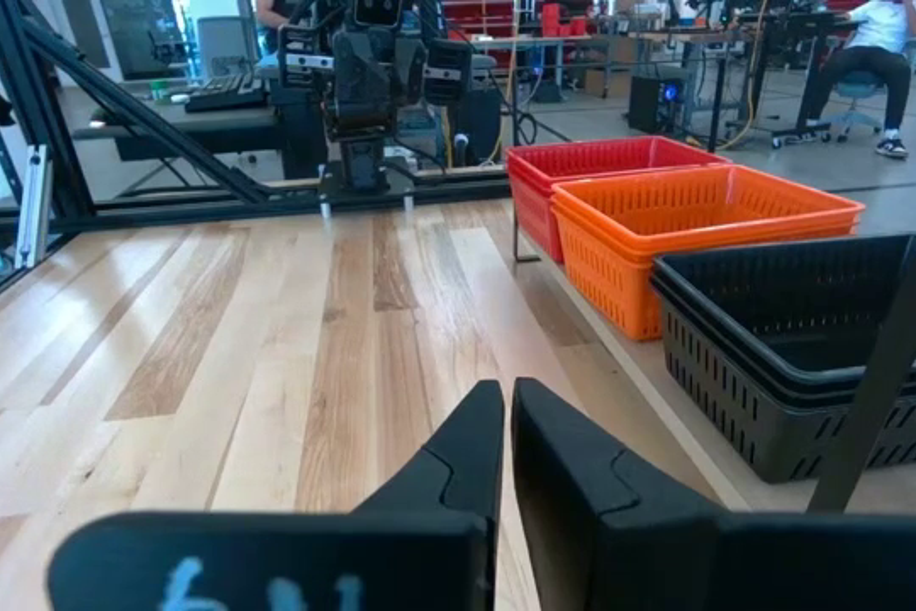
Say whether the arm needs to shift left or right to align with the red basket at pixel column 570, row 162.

Right.

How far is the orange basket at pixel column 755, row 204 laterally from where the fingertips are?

9 inches to the right.

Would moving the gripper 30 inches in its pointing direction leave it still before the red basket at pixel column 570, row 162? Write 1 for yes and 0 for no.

0

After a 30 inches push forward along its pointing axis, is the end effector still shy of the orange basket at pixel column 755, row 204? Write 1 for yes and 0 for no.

0

